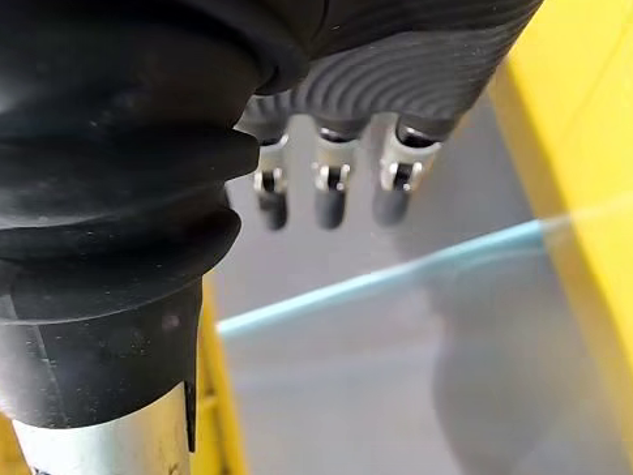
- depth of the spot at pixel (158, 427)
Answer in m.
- approximately 0.076 meters
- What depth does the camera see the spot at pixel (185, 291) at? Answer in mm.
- approximately 71 millimeters
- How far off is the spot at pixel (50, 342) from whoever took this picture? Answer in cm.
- approximately 6.1 centimeters
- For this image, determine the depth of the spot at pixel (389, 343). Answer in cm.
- approximately 64.5 centimeters
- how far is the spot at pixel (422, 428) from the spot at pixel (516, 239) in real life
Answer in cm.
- approximately 31.8 centimeters
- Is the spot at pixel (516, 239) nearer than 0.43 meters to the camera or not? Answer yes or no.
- no
